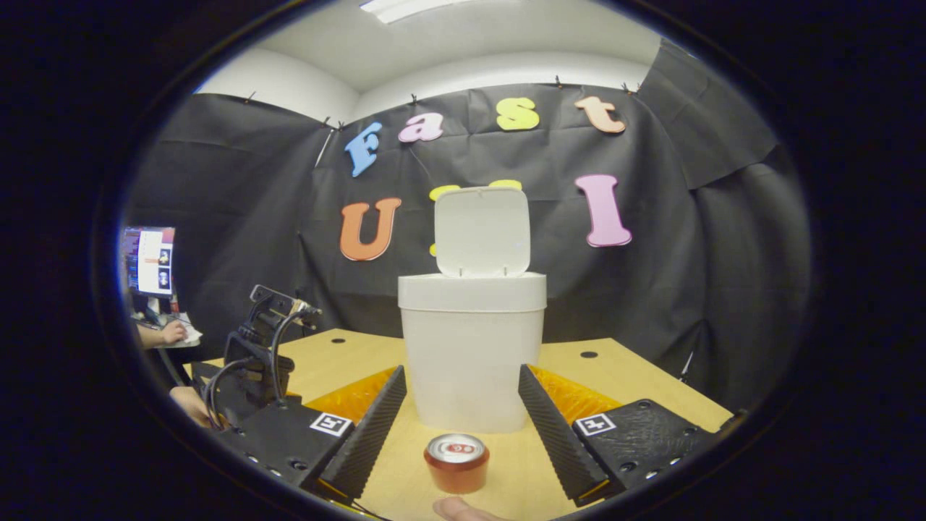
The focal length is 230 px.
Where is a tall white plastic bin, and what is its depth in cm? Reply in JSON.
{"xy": [474, 306], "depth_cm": 26.8}
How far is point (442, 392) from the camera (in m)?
0.276
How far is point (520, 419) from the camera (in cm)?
26.6
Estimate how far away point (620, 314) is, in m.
0.656
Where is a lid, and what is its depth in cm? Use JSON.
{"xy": [480, 214], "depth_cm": 44.3}
